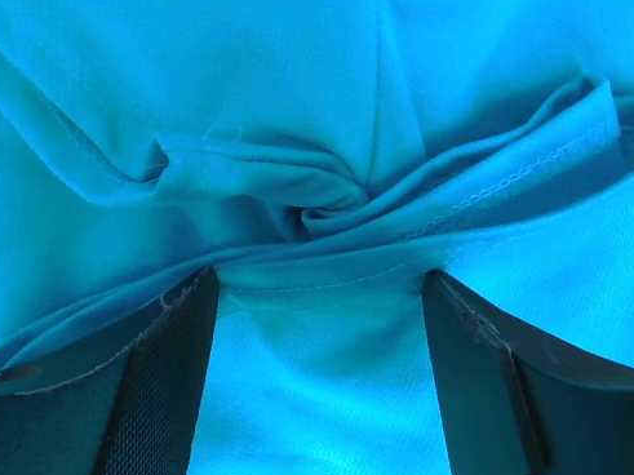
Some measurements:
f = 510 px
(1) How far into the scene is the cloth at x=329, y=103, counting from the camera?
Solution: 13.2 cm
